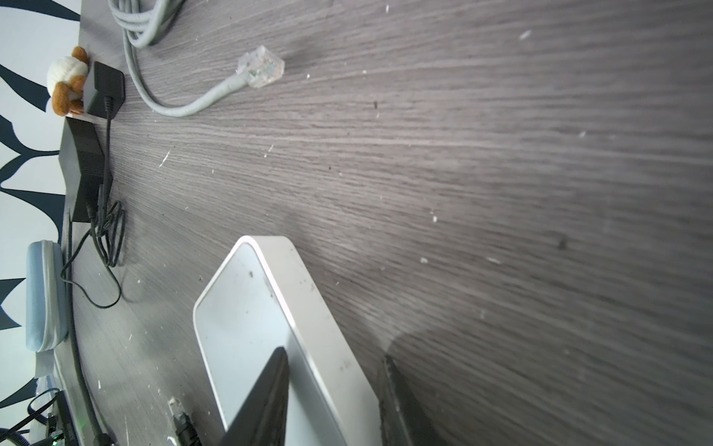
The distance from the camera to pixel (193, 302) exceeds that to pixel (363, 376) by 8.1 cm.
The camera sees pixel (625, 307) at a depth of 6.2 cm.
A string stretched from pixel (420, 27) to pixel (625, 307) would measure 10.2 cm.
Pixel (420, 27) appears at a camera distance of 9.3 cm.
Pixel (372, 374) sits 10.0 cm from the camera.
